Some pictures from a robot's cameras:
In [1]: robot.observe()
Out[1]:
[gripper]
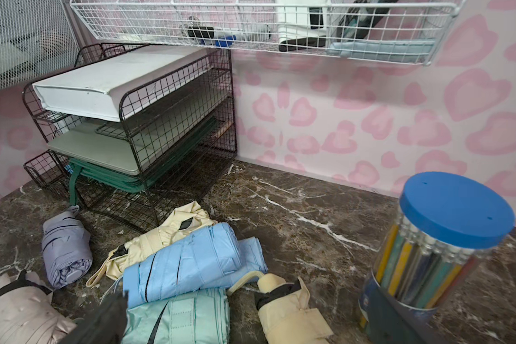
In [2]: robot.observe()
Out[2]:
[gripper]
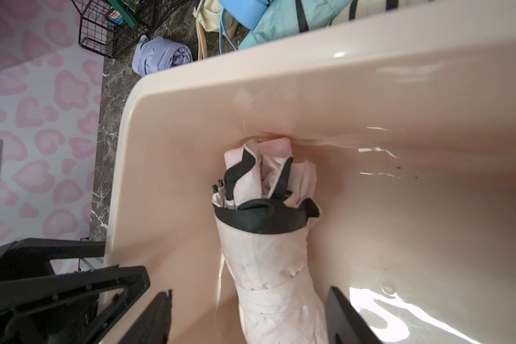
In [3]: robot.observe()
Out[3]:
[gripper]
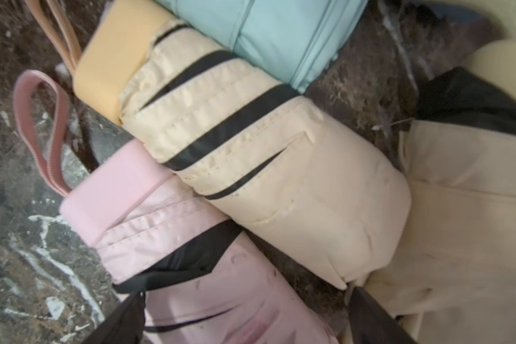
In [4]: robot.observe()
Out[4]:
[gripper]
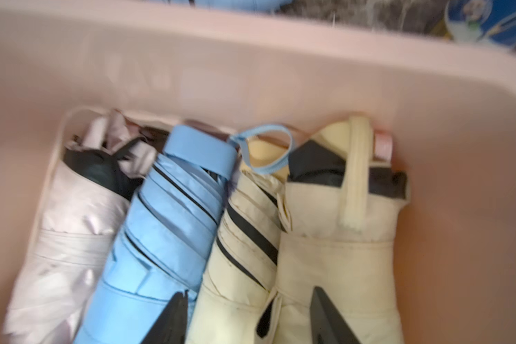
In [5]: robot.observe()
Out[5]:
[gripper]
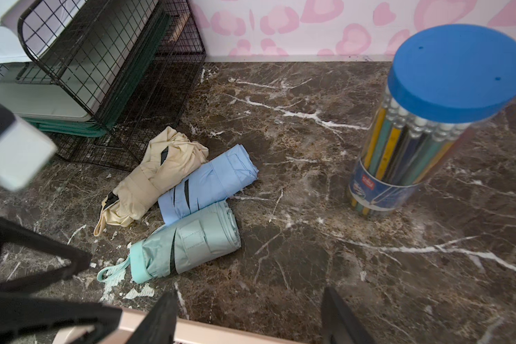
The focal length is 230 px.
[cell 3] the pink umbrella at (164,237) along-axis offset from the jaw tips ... 18 millimeters
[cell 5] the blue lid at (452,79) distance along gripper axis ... 87 millimeters
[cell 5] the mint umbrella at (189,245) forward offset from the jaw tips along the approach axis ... 174 millimeters
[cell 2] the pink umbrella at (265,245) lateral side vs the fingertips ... right
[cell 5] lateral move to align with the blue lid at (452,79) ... right by 125 millimeters
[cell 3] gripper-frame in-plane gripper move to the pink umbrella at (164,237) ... left by 36 millimeters, then up by 18 millimeters
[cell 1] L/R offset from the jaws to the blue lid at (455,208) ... right by 164 millimeters
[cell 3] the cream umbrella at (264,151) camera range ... 93 millimeters
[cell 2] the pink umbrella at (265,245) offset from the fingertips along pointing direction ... 53 millimeters
